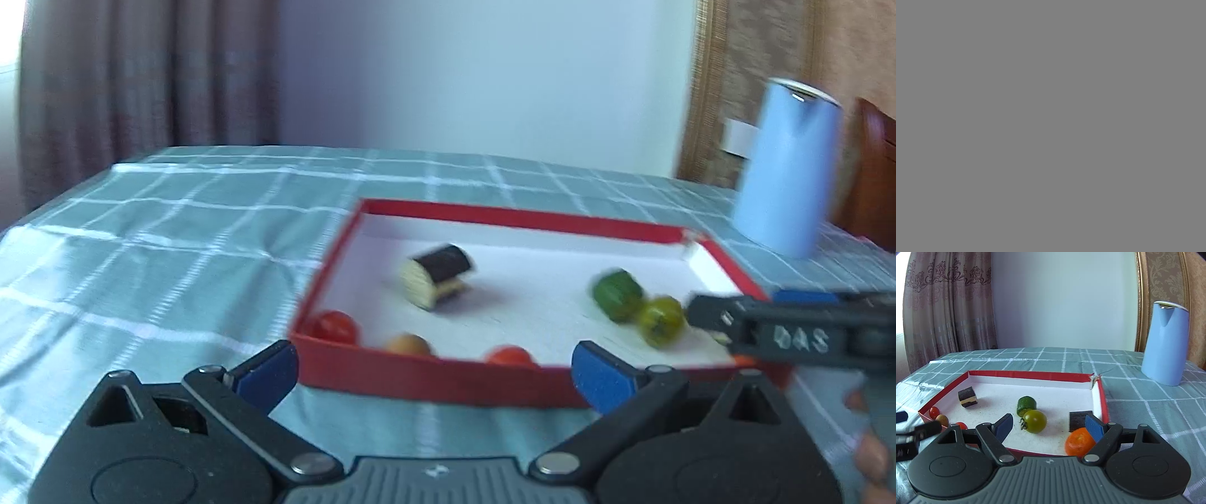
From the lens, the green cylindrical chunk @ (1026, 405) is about 22.4 centimetres away.
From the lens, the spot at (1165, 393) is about 27.4 centimetres away.
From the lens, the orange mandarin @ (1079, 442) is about 15.0 centimetres away.
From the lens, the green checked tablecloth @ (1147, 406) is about 23.9 centimetres away.
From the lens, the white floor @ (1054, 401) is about 27.4 centimetres away.
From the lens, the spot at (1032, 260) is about 87.7 centimetres away.
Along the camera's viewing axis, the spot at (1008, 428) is 11.3 centimetres out.
